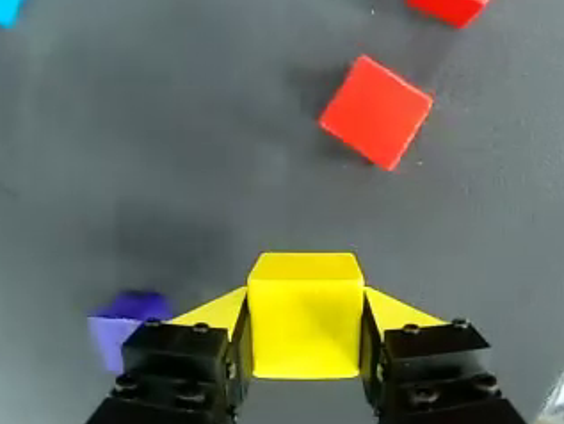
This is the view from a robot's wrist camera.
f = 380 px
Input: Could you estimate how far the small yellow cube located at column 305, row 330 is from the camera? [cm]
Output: ~10.0 centimeters
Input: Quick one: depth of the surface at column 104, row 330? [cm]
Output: ~15.7 centimeters
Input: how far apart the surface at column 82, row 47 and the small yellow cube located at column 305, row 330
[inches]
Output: ~6.8 inches
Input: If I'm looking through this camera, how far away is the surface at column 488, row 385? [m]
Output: ~0.061 meters
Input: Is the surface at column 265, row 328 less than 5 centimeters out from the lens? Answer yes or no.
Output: no
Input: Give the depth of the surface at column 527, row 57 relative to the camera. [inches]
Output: ~5.3 inches
